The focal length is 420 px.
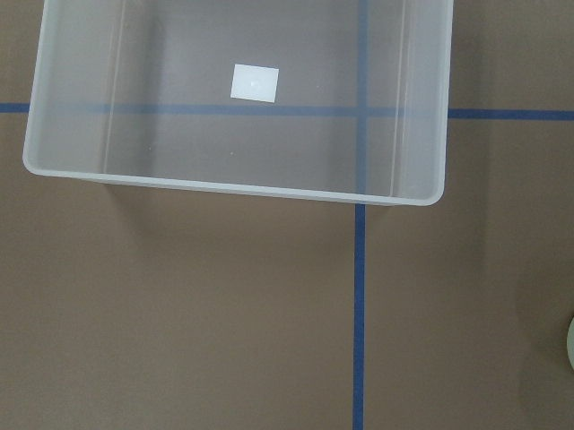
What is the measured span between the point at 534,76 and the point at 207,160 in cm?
33.9

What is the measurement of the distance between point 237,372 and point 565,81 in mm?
436

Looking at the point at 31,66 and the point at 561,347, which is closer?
the point at 561,347

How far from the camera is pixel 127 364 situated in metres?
0.41

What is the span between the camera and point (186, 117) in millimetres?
421

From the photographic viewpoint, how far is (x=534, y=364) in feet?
1.31

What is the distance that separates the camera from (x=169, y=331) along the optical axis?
0.41m

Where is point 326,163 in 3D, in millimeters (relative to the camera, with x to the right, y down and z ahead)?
(38, -54, 415)

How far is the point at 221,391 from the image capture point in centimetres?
40.3

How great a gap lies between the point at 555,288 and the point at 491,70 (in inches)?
8.83

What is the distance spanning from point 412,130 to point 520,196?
0.13 meters

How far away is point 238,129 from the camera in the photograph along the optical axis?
16.49 inches

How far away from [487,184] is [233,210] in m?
0.25

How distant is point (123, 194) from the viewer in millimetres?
417

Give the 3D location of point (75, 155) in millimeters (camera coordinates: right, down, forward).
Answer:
(-194, -57, 383)

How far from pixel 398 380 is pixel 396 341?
0.04m

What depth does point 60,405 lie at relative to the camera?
1.327ft

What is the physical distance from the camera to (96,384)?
40.5 centimetres

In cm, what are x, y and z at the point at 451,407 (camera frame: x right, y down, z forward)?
(15.7, 18.2, 39.8)
